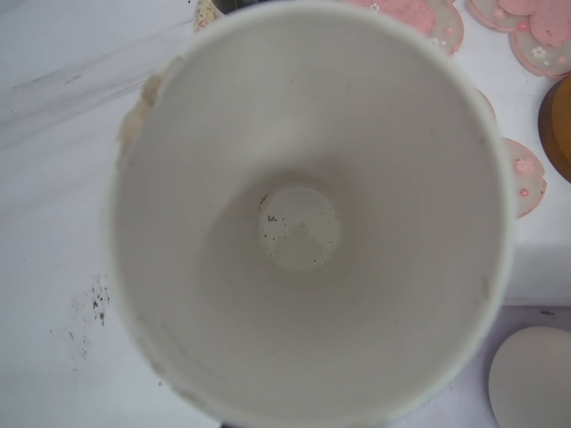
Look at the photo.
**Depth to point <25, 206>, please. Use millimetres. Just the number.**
209

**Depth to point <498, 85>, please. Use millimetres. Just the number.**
203

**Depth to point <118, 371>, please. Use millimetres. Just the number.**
188

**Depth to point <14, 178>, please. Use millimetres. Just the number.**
213

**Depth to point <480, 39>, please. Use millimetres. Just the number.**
209

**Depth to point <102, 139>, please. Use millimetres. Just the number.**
214

